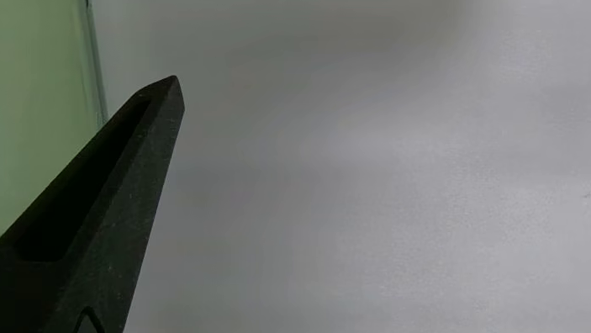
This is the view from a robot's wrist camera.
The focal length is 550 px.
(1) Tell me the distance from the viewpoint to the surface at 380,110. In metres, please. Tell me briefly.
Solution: The distance from the camera to the surface at 380,110 is 0.21 m.
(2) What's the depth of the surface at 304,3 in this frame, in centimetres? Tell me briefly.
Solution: Looking through the camera, the surface at 304,3 is about 20 cm away.
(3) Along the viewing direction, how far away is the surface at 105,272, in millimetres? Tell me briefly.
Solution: Seen from the camera, the surface at 105,272 lies at a depth of 83 mm.
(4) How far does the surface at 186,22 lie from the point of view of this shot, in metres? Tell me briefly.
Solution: The camera sees the surface at 186,22 at a depth of 0.21 m.
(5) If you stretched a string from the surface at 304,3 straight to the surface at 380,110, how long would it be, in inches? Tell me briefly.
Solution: distance from the surface at 304,3 to the surface at 380,110 is roughly 2 in
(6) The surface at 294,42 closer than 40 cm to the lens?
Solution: Yes.
